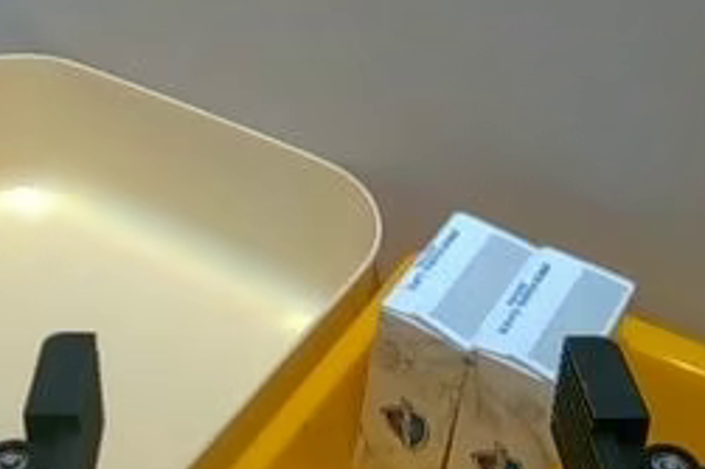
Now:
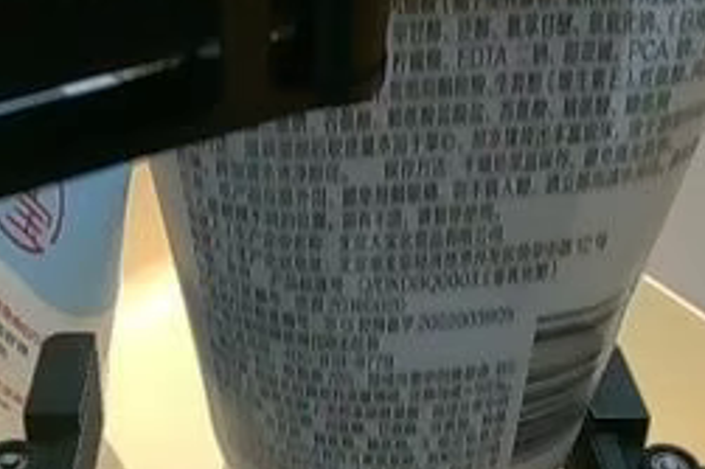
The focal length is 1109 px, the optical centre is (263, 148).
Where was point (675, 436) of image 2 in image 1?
[336, 272]
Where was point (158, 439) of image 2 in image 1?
out of view
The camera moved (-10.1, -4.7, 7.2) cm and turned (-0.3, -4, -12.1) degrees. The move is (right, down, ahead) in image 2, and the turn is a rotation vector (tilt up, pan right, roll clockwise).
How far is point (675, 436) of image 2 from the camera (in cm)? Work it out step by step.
Same point in image 1: (336, 272)
Lens distortion: small
With the camera's turn undone = (336, 272) rotated by (0.3, 4, 12.1) degrees = (386, 288)
Parallax in x = 386 − 675 = -289 px
Pixels from centre = 386 − 263 = 123 px
Depth = (focal length × move right − pixels from centre × move ahead) / parallax = (1109 × (-10.1) − 123 × 7.2) / (-289) = (-11200.9 − 885.6) / (-289) = -12086.5 / (-289) = 41.8 cm
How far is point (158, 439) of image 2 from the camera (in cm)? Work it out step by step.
Same point in image 1: out of view, so can't triangulate
Depth by eye ≈ 42.8 cm
